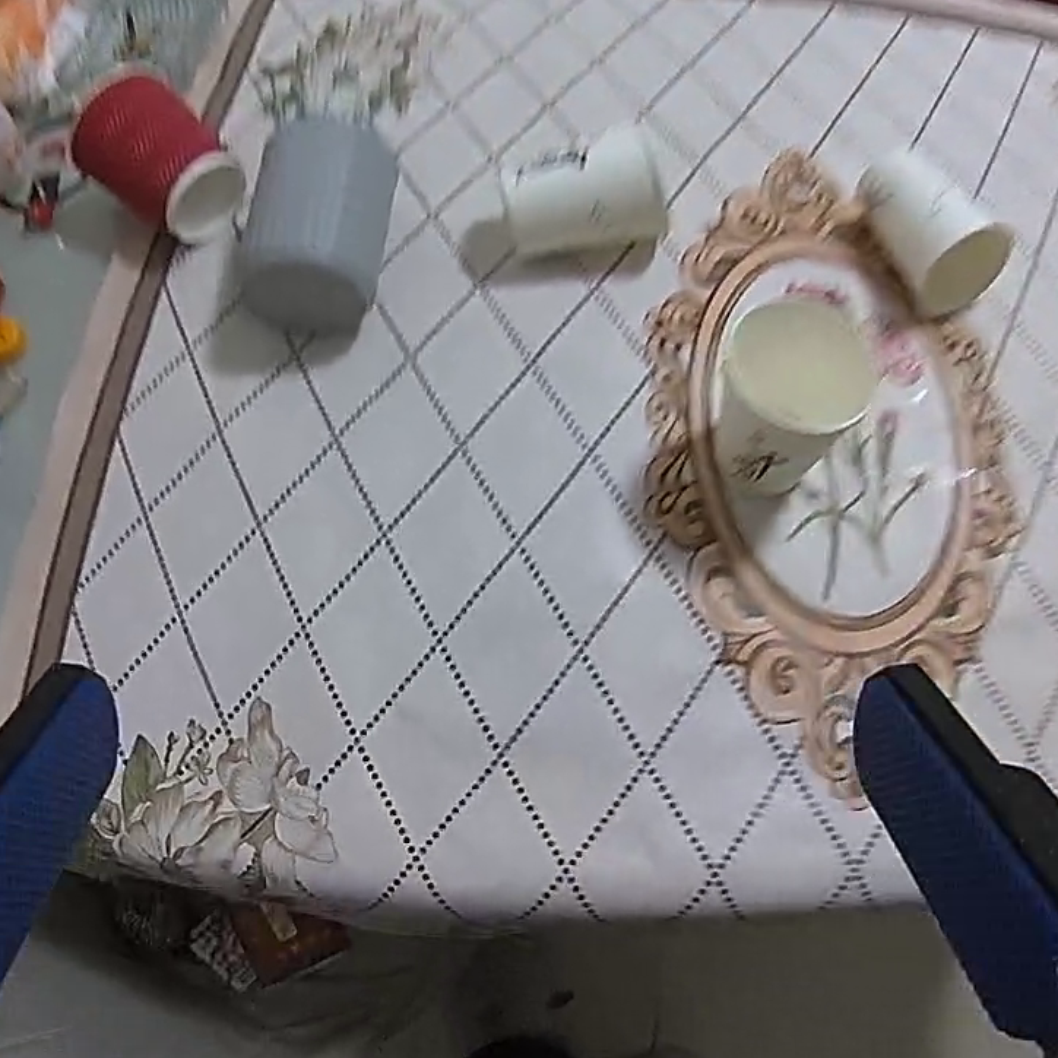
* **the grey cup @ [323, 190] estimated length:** 4.9 inches
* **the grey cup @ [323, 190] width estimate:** 3.0 inches
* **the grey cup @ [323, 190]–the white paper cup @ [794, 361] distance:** 10.3 inches
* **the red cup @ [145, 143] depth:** 20.5 inches
